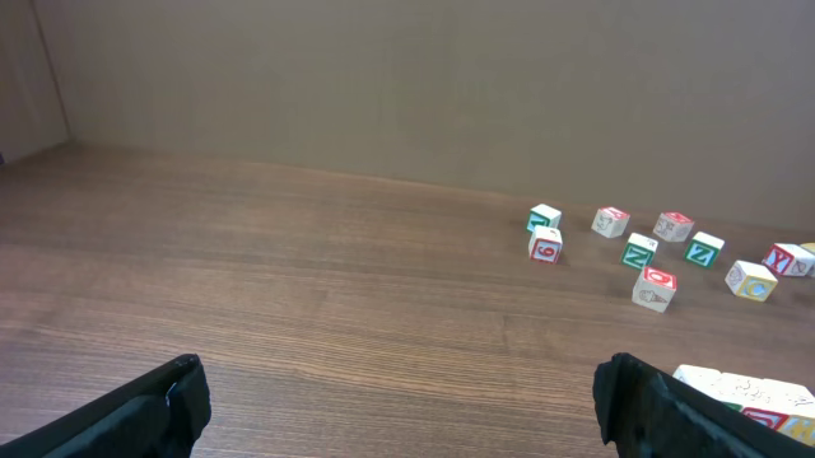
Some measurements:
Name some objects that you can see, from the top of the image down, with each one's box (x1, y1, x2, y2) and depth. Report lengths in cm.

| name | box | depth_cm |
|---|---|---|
| white letter block | [527, 204, 562, 232] | 50.8 |
| white letter block | [592, 207, 630, 238] | 53.4 |
| white letter block | [653, 212, 694, 242] | 54.4 |
| white letter block | [528, 225, 563, 263] | 46.2 |
| white letter block | [620, 233, 658, 270] | 47.1 |
| white letter block | [763, 243, 815, 276] | 49.9 |
| white letter block | [726, 261, 777, 302] | 44.2 |
| white letter block | [632, 267, 677, 313] | 40.5 |
| white letter block | [714, 373, 768, 411] | 29.1 |

